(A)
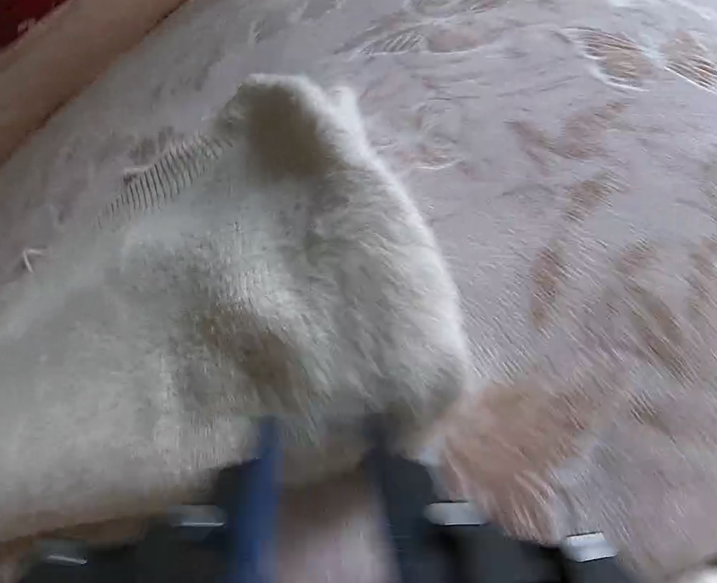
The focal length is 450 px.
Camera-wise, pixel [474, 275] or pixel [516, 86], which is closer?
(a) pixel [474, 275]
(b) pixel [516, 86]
(a)
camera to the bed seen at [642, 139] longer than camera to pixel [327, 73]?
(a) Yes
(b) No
(b)
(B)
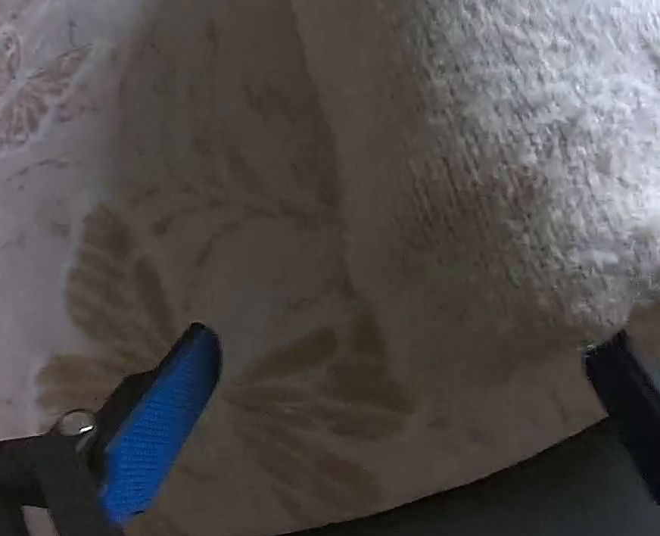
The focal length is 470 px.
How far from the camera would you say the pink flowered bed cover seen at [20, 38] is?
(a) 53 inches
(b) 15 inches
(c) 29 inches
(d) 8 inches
(d)
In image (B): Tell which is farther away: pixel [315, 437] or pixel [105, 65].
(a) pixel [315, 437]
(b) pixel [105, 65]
(b)
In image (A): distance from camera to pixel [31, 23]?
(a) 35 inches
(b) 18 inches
(a)
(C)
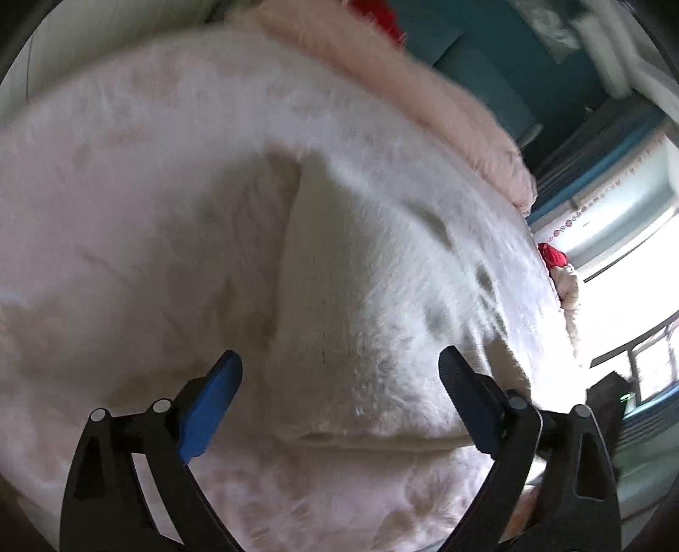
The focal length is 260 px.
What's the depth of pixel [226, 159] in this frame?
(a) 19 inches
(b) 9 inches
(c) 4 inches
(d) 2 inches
(b)
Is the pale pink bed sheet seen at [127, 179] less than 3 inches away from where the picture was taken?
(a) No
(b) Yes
(a)
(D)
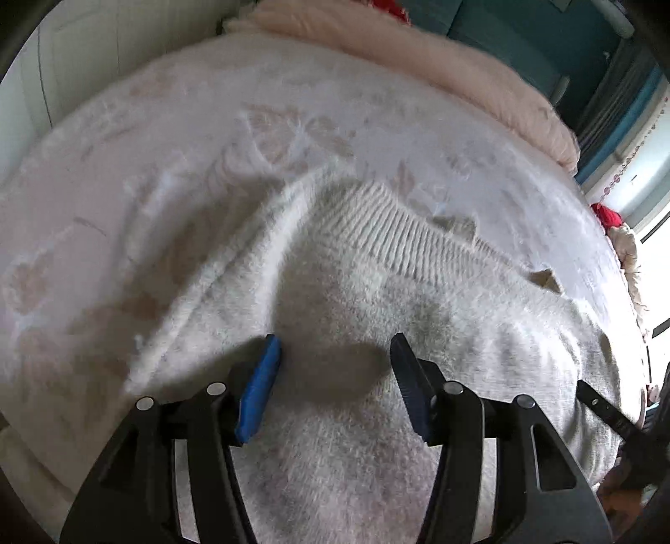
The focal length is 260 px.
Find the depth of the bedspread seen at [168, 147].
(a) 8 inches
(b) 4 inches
(a)
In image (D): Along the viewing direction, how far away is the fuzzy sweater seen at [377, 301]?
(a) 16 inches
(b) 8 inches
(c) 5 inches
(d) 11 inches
(c)
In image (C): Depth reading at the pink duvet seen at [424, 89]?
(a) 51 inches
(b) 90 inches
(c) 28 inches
(c)
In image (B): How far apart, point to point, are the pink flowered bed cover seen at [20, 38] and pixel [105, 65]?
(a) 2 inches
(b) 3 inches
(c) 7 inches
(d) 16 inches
(b)
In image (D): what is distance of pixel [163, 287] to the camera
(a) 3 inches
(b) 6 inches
(b)
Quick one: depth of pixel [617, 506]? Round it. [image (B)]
6 inches
